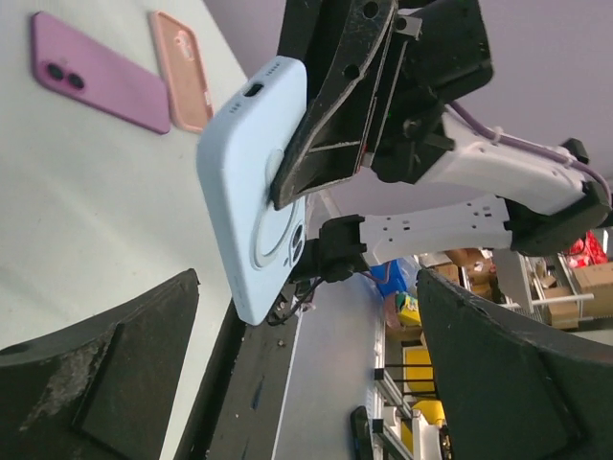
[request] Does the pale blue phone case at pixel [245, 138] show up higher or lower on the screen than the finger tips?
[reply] In the picture, the pale blue phone case at pixel [245, 138] appears higher than the finger tips.
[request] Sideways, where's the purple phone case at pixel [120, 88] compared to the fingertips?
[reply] Just about 7.6 inches left.
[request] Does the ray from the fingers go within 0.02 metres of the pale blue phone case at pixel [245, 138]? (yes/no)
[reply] No.
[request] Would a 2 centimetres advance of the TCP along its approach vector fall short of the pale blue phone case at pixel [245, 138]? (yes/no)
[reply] Yes.
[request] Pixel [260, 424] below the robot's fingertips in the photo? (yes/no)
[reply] Yes.
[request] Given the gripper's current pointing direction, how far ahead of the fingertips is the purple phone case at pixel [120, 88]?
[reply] Approximately 10.9 inches.
